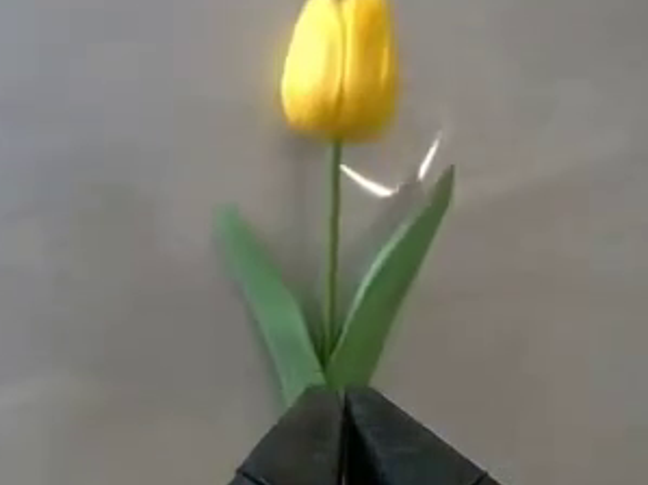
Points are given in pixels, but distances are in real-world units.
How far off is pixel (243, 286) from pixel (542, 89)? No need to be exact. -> 13 centimeters
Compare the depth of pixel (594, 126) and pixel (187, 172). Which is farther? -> pixel (594, 126)
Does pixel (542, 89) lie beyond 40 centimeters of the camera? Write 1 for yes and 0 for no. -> 0
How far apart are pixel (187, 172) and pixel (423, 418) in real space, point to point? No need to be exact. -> 12 centimeters
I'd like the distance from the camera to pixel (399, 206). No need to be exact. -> 24 centimeters
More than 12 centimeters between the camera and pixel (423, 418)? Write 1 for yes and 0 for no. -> 1
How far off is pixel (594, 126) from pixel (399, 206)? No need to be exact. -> 8 centimeters
